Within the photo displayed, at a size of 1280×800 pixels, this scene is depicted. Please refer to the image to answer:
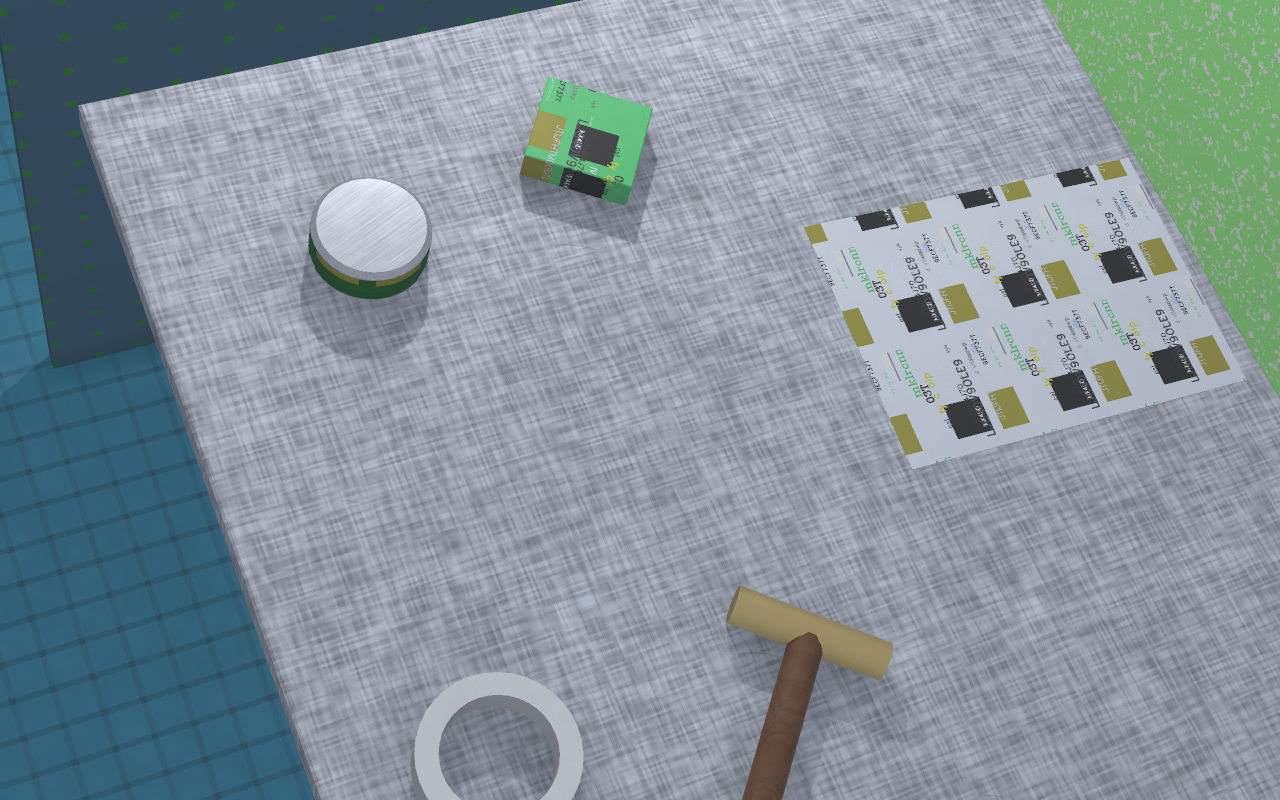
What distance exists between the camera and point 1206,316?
1.448 metres

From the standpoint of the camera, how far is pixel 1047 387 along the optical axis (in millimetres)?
1387

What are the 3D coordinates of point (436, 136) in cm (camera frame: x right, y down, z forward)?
(-15.2, -19.7, 137.8)

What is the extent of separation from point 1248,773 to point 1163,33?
63.0cm

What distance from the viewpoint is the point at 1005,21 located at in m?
1.546

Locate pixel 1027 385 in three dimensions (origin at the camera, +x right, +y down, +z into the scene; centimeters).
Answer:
(29.0, -1.1, 138.4)

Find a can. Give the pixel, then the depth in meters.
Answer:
[369,238], 1.285 meters

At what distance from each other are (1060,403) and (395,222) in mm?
510

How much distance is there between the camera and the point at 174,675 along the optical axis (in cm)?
206.3

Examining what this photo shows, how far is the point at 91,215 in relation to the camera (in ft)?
6.391

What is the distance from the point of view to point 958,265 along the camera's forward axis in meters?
1.421

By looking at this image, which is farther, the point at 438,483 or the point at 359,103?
the point at 359,103

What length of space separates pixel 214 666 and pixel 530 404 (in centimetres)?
93.0

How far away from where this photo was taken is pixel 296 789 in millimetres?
2034

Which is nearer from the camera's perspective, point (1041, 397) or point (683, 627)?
point (683, 627)

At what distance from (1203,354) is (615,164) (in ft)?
1.574

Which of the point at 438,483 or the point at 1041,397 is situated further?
the point at 1041,397

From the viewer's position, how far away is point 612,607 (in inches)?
48.64
